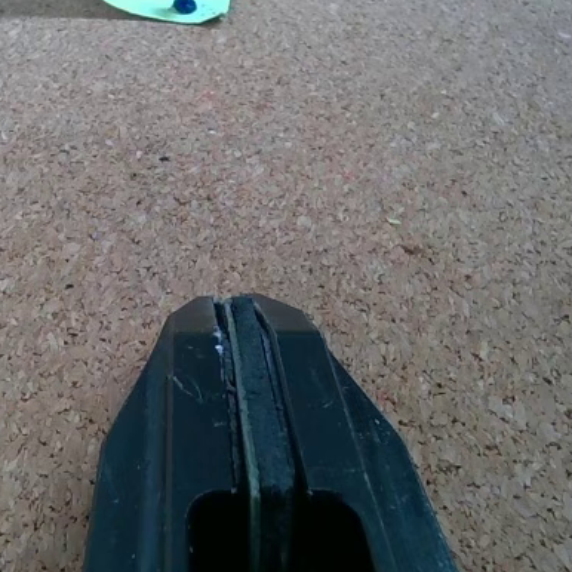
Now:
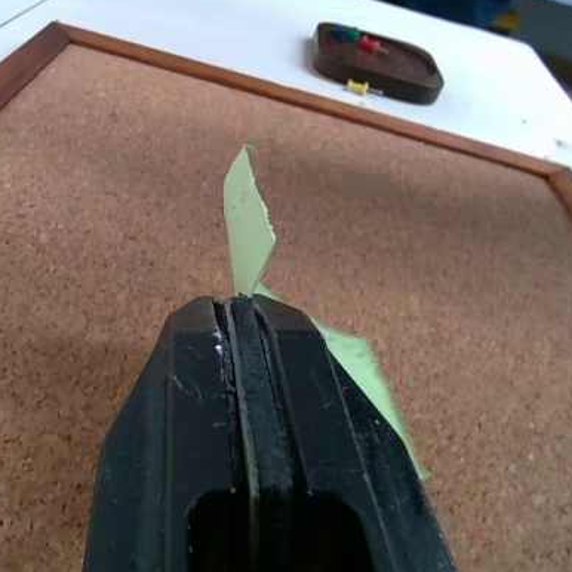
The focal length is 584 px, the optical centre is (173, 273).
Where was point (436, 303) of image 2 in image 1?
[356, 8]
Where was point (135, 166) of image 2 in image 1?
out of view
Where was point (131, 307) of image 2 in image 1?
[19, 39]
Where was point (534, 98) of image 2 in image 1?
out of view
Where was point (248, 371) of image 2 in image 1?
on the gripper
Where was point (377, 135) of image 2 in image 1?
out of view
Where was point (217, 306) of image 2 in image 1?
on the gripper
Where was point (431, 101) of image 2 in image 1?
out of view
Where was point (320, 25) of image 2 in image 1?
out of view
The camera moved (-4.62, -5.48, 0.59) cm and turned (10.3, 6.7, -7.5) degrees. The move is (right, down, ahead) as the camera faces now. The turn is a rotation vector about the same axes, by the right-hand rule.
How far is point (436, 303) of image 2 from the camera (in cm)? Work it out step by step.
Same point in image 1: (356, 8)
Lens distortion: small
Corrected for the turn = (356, 8) rotated by (-10.3, -6.7, 7.5) degrees = (299, 151)
Shift in y = 151 − 303 = -152 px
Pixels from centre = 151 − 273 = -122 px
Depth = (focal length × move down − pixels from centre × move ahead) ÷ shift = (584 × (-5.48) − (-122) × 0.59) ÷ (-152) = (-3200.32 − (-71.98)) ÷ (-152) = -3128.34 ÷ (-152) = 20.6 cm
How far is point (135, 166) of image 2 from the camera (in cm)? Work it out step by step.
Same point in image 1: out of view, so can't triangulate
Depth by eye ≈ 22.9 cm
